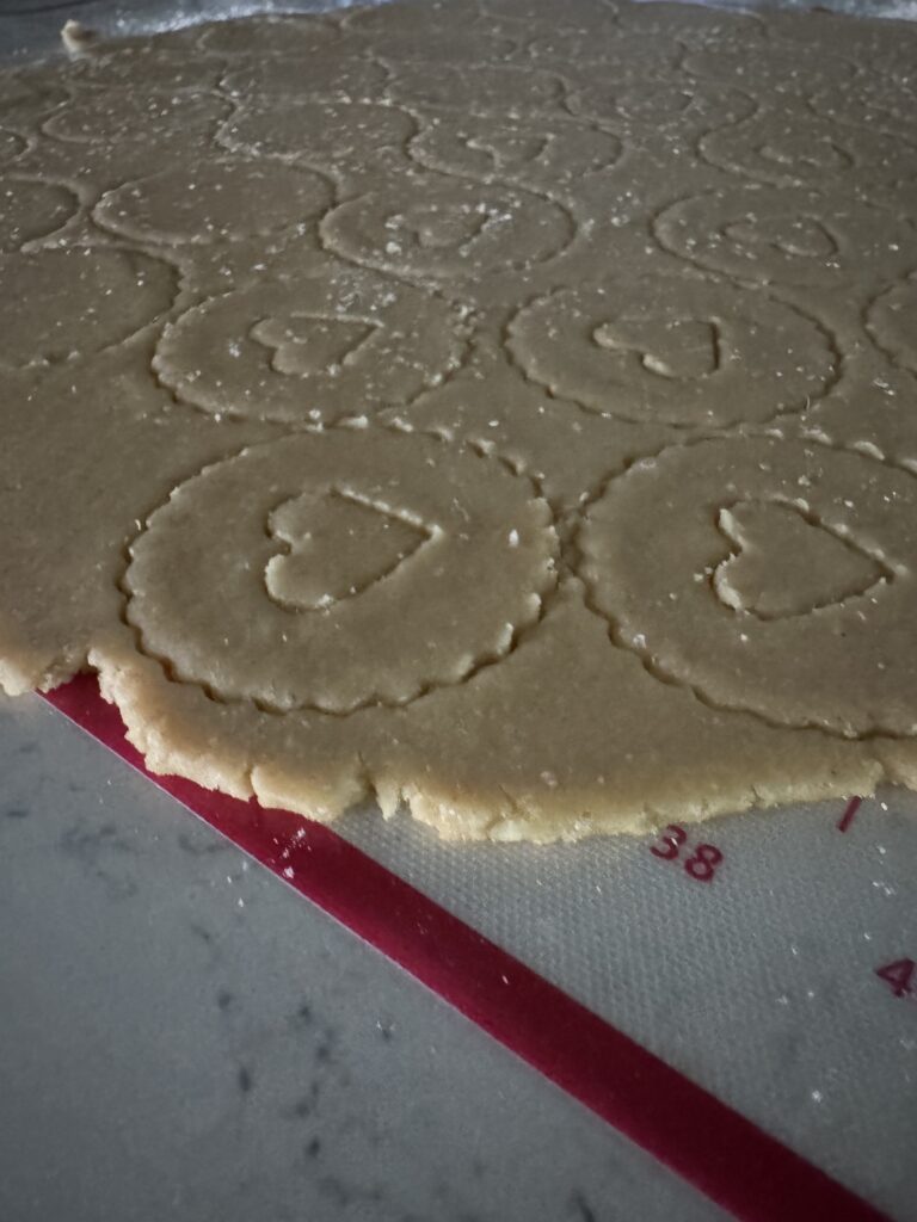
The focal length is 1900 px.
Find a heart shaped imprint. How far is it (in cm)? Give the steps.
Location: (788, 562)
Opposite edges: (733, 553), (888, 579)
Apparent size = sqrt((888 - 733)**2 + (579 - 553)**2) = 157 px
Physical size ~ 2.1 cm
Distance = focal length * physical size / apparent size = 1900 * 2.1 / 157 = 25.4 cm
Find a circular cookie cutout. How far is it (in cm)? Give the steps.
Location: (342, 572)
Opposite edges: (129, 598), (554, 543)
Apparent size = sqrt((554 - 129)**2 + (598 - 543)**2) = 429 px
Physical size ~ 5.8 cm
Distance = focal length * physical size / apparent size = 1900 * 5.8 / 429 = 25.7 cm
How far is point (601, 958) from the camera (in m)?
0.216
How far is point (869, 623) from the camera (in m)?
0.248
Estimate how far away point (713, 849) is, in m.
0.226
